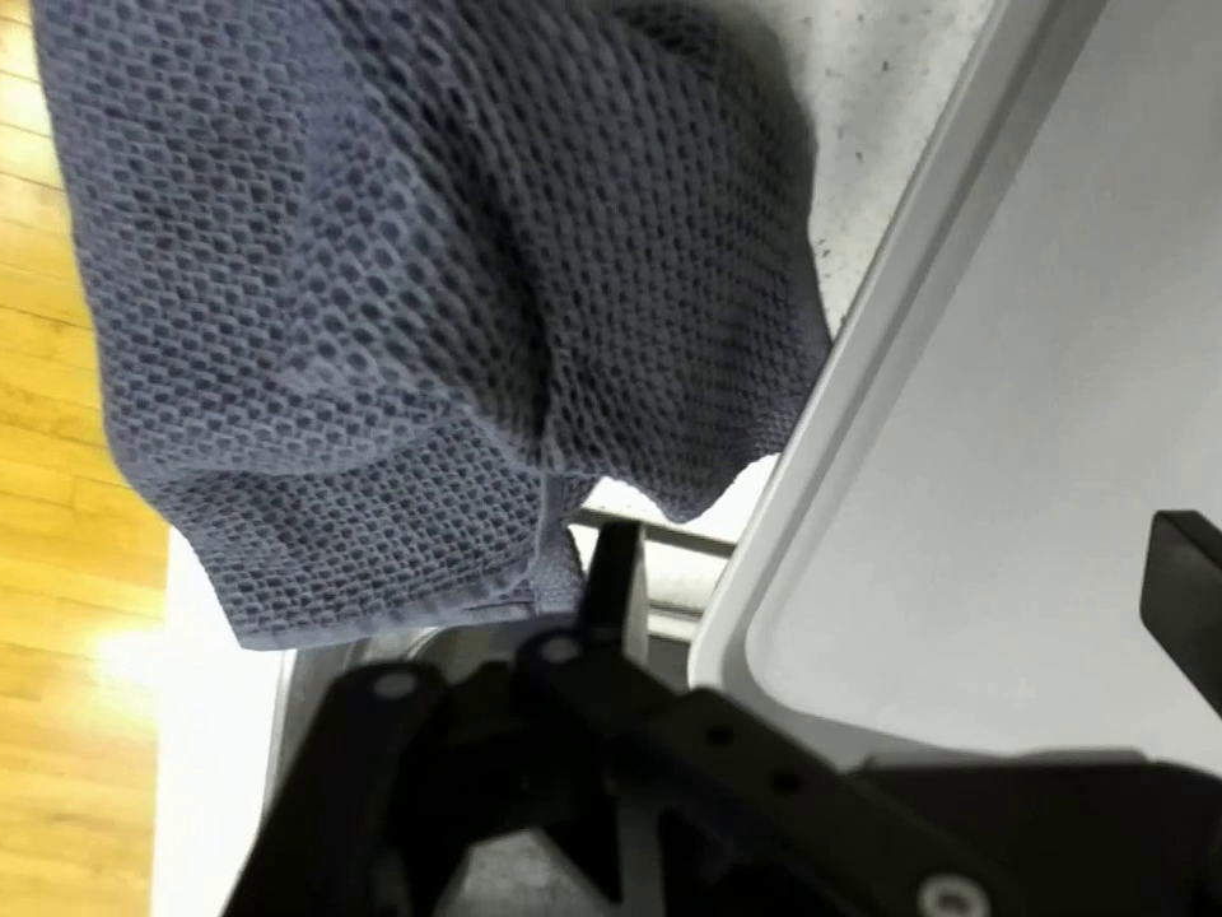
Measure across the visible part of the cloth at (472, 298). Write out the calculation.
True span ≈ 18.4 cm
Edges: (96, 329), (813, 271)
Span in pixels = √((813 − 96)² + (329 − 271)²) = 719 px
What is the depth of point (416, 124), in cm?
16.4
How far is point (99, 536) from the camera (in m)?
1.347
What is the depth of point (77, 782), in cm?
158.8
